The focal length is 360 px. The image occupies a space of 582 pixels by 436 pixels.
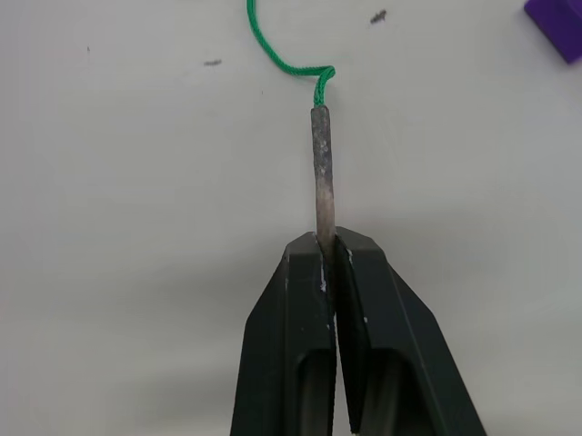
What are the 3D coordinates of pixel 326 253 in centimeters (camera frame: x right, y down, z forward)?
(0.9, 1.0, 9.3)

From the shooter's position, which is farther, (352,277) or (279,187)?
(279,187)

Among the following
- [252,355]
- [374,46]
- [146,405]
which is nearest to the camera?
[252,355]

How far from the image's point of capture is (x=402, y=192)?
0.112 metres

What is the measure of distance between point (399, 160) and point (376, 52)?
0.041 m

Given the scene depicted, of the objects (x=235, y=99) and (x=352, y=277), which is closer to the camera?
(x=352, y=277)

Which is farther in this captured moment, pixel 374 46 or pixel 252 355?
pixel 374 46

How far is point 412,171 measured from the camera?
0.114 meters

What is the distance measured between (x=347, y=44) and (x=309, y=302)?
9.8cm

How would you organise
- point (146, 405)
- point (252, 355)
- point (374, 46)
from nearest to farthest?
point (252, 355), point (146, 405), point (374, 46)

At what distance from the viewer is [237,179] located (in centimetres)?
11.3

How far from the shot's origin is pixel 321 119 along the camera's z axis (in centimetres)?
10.6

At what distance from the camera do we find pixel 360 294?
2.64 inches

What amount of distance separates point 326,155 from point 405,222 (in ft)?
0.105

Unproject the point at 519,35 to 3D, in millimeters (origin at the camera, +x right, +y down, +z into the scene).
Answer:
(86, -67, 131)

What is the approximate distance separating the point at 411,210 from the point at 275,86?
0.198ft

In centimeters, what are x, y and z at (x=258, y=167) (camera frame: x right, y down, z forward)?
(-1.0, -1.5, 11.3)

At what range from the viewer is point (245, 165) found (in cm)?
11.4

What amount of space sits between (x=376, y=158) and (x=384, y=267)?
5.0 centimetres

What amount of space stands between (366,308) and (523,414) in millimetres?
77

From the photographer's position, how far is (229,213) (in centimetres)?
11.1

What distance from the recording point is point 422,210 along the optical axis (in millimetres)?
112

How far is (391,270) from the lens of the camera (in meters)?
0.073
